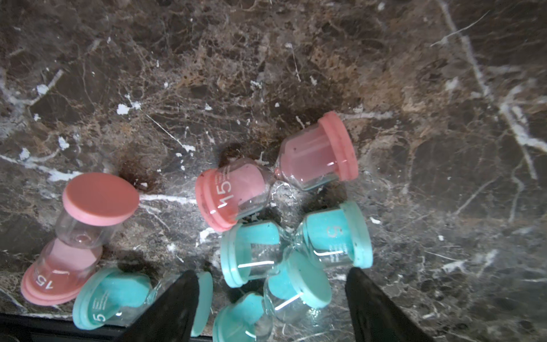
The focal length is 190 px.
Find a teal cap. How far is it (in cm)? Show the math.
Pixel: (114, 289)
Edges: (96, 272), (117, 312)
Span in the image = sqrt((117 - 96)^2 + (312 - 272)^2) = 45 px
Physical span ≈ 3.7 cm
Distance = focal length * physical span / span in the image = 190 * 3.7 / 45 = 15.6 cm
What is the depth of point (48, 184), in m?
0.171
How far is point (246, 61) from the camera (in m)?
0.134
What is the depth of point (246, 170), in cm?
12.8
